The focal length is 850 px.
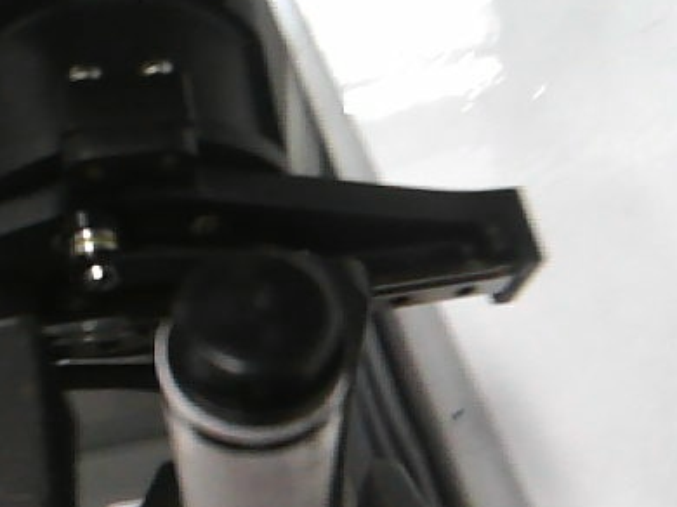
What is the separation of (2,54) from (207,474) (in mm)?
112

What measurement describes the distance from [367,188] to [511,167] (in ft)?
0.704

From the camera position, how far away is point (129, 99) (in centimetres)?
14.3

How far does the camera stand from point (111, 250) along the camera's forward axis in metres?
0.137

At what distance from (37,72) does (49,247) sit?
3.5 cm

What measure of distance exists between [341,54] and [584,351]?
27.7 centimetres

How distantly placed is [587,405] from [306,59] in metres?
0.324

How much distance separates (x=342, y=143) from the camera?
467 millimetres

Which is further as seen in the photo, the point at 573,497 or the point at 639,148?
the point at 639,148

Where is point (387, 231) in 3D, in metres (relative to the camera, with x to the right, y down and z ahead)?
(0.009, -0.004, 0.157)

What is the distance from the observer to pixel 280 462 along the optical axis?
0.244 feet

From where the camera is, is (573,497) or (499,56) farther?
(499,56)

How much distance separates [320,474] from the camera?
3.11 inches

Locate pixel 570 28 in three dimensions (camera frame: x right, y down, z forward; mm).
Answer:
(96, -93, 370)

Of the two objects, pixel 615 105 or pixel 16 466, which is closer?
pixel 16 466

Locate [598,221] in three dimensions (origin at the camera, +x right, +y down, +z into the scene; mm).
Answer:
(92, -11, 313)

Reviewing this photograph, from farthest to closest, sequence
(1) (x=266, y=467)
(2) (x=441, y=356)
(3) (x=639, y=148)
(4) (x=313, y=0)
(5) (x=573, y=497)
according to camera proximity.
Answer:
(4) (x=313, y=0), (2) (x=441, y=356), (3) (x=639, y=148), (5) (x=573, y=497), (1) (x=266, y=467)

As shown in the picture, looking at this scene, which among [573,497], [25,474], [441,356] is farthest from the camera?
[441,356]

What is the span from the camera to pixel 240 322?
6.9 centimetres

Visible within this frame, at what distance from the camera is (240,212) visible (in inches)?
5.72

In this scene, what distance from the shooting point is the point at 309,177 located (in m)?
0.152

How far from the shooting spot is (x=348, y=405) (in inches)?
3.33
